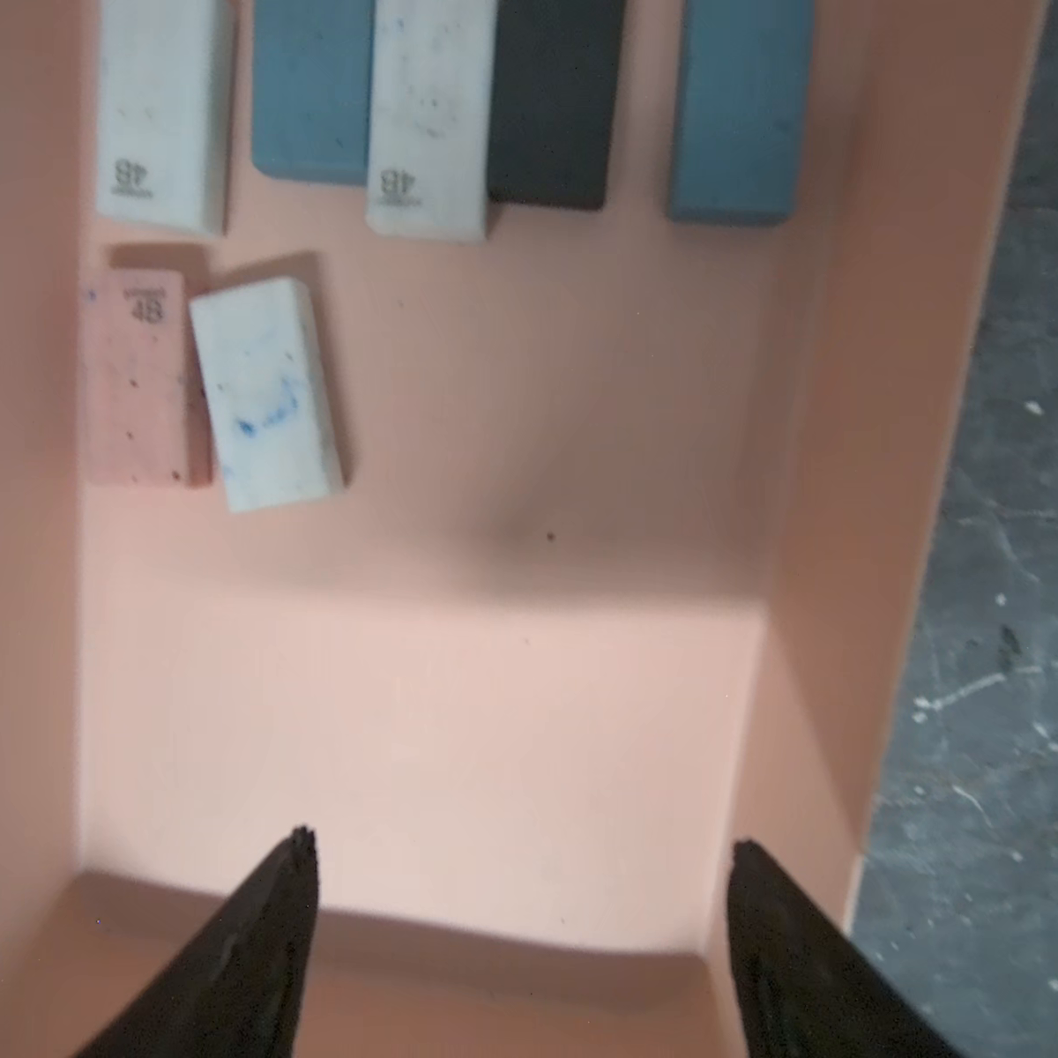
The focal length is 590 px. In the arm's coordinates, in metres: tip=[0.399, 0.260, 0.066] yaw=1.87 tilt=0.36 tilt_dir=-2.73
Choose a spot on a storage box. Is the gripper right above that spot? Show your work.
Storage box: pixel (447, 696)
Spot straight below the gripper: (544, 723)
Offset right in the image: about -0.024 m
Offset up in the image: about 0.006 m
Image right, in the arm's axes = (cos(yaw), sin(yaw)) = (cos(1.87), sin(1.87)) = (-0.295, 0.956)
Image up, in the arm's axes = (-sin(yaw), cos(yaw)) = (-0.956, -0.295)
Move = offset right * image right + offset up * image up = -0.024 * (-0.295, 0.956) + 0.006 * (-0.956, -0.295) = (0.001, -0.025) m
Goal = tip + move = (0.399, 0.260) + (0.001, -0.025) = (0.400, 0.235) m
Distance to move = sqrt(0.001^2 + (-0.025)^2) = 0.025 m
Lined up (within 0.02 m)? 0.025 >= 0.02, so no
